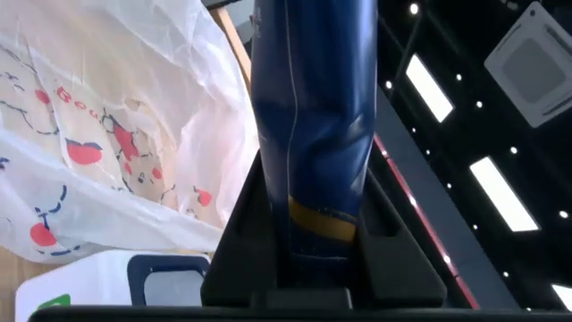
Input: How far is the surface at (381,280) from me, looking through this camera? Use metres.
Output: 0.067 metres
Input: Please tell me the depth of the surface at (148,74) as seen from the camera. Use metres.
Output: 0.389 metres
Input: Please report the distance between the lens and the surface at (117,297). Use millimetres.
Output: 154 millimetres
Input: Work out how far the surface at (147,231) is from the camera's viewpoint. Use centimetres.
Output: 18.2 centimetres
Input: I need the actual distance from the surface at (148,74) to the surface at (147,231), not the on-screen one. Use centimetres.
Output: 27.9 centimetres
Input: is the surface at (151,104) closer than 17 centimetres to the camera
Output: no
